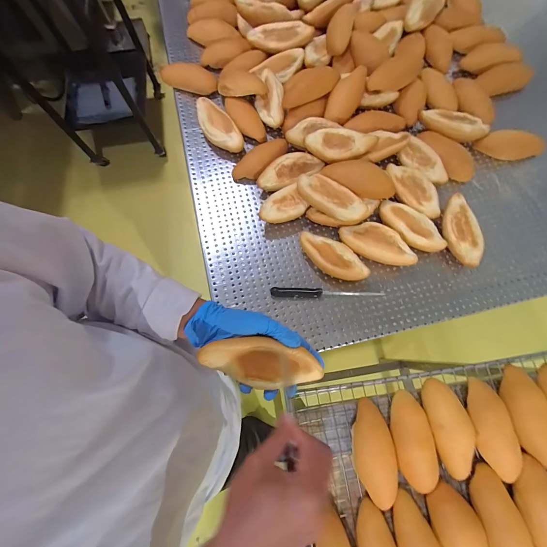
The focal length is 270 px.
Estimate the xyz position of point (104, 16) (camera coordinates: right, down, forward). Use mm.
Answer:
(-1112, -1691, 1779)

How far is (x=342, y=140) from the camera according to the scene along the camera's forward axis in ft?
1.768

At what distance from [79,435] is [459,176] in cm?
74.7

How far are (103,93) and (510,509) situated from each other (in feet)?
6.806

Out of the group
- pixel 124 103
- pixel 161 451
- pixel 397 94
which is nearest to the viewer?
pixel 161 451

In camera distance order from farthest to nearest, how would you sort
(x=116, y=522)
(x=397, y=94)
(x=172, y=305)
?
1. (x=397, y=94)
2. (x=172, y=305)
3. (x=116, y=522)

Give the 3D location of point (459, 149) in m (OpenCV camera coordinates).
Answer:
(0.391, -0.262, 0.570)

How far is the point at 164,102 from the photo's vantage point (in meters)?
1.726

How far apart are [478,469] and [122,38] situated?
2.540 meters

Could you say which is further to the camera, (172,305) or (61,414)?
(172,305)

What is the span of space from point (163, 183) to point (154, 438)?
171.5 centimetres

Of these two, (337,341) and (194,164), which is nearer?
(337,341)

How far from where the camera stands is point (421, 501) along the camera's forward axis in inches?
17.47

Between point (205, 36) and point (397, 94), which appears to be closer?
point (397, 94)

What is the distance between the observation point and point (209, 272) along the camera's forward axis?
55.1 cm

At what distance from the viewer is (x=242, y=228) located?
0.583 m

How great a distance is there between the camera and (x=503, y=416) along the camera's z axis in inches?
16.90

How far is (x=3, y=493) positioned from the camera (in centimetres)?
15.1

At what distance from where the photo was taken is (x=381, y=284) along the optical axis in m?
0.540

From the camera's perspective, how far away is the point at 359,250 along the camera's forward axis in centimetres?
52.8

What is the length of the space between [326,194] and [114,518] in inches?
20.07

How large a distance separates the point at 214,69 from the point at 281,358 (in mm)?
722

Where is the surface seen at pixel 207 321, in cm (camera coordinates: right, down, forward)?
(-8.2, 6.0, 33.9)
